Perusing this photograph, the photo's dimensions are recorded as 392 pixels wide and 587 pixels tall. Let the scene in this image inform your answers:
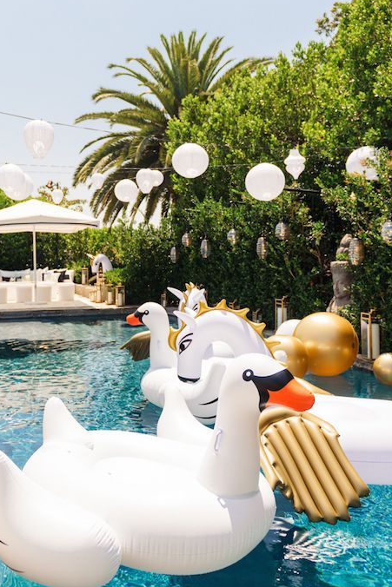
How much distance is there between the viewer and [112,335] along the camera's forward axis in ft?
45.7

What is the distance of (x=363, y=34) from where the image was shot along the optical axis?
11.0 m

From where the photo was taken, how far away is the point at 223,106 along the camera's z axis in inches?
600

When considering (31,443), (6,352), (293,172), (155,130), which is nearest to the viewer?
(31,443)

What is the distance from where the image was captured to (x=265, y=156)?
44.5ft

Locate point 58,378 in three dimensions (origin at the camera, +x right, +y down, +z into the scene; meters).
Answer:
(-2.22, 1.36, 9.39)

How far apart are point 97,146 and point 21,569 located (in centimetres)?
2049

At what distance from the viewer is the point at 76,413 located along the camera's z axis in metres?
7.43

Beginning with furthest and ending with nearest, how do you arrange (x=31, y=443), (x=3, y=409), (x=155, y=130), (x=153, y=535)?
(x=155, y=130)
(x=3, y=409)
(x=31, y=443)
(x=153, y=535)

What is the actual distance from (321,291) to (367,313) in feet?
8.39

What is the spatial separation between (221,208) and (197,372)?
8.81 m

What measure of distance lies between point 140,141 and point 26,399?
14.2m

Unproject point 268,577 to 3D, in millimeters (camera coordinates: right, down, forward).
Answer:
(456, 1805, 3883)

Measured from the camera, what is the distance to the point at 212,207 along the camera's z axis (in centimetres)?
1524

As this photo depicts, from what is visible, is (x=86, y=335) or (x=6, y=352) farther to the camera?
(x=86, y=335)

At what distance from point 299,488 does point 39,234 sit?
81.2 ft

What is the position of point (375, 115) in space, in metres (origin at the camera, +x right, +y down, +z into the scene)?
(3.42, -3.40, 10.92)

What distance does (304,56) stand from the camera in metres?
14.4

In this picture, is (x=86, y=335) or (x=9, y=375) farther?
(x=86, y=335)

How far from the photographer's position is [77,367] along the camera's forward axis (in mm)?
10235

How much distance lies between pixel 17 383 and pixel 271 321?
6.65 m

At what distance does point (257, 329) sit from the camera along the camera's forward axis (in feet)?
22.2

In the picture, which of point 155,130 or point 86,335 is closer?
point 86,335
